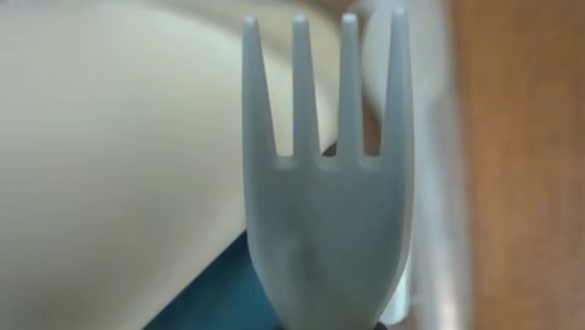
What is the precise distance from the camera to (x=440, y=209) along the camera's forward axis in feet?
0.70

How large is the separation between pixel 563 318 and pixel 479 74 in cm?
11.7

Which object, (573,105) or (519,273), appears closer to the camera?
(573,105)

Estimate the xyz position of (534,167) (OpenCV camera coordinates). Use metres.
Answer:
(0.098, 0.001, 0.188)

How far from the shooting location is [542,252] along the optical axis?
0.20 m

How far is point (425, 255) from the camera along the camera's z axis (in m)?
0.23

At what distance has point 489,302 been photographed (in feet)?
0.72

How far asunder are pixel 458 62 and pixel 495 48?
1.5 cm

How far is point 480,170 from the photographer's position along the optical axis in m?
0.20

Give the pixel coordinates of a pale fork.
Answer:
(321,212)

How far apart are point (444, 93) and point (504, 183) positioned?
0.150 ft

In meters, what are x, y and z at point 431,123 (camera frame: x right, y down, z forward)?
(0.058, -0.017, 0.201)

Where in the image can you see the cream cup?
(35, 203)

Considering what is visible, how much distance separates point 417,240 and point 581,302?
75mm

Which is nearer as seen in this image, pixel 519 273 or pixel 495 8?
pixel 495 8

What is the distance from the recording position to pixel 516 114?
184mm

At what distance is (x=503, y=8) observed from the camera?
6.79 inches

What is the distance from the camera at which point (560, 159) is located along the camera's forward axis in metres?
0.18
